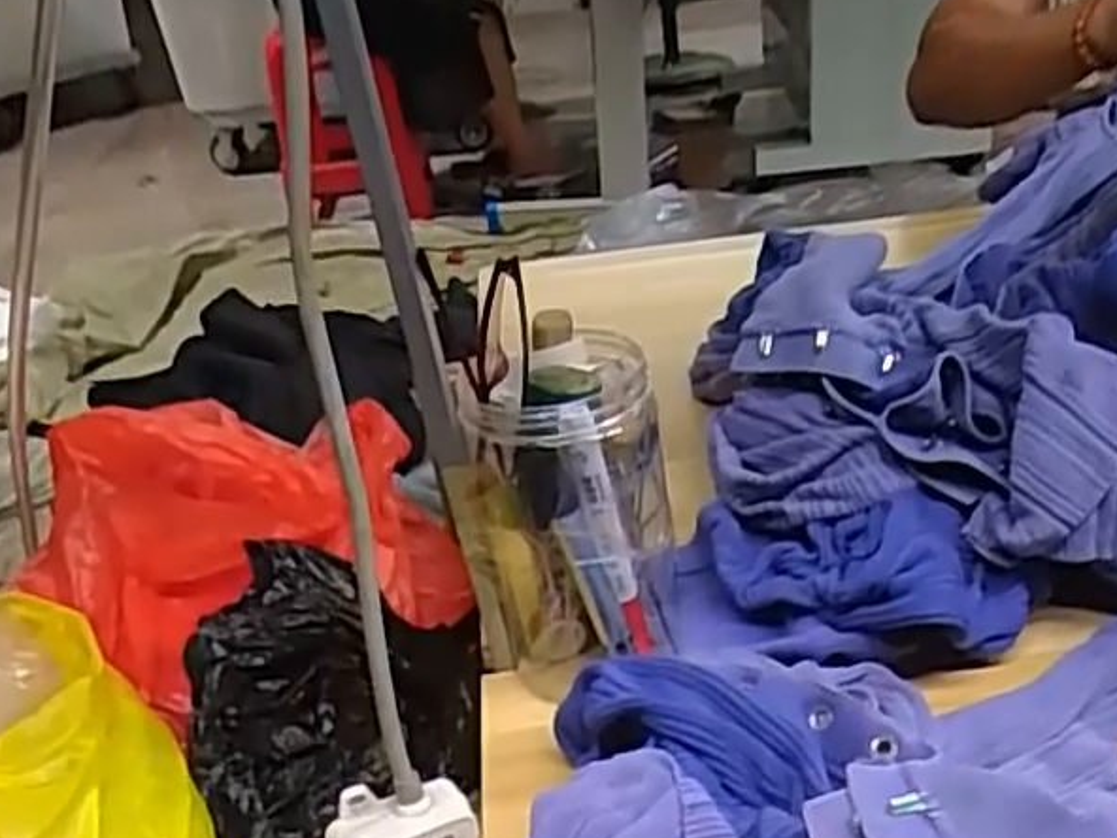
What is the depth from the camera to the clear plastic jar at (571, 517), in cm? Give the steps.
Edge pixels: (548, 313), (622, 653)
Real size across the view ≈ 16.0 cm
Size in pixels = √((622 − 548)² + (653 − 313)²) = 348 px
Focal length ≈ 1220 px
Depth = focal length × real size / size in pixels = 1220 × 16.0 / 348 = 56.1 cm
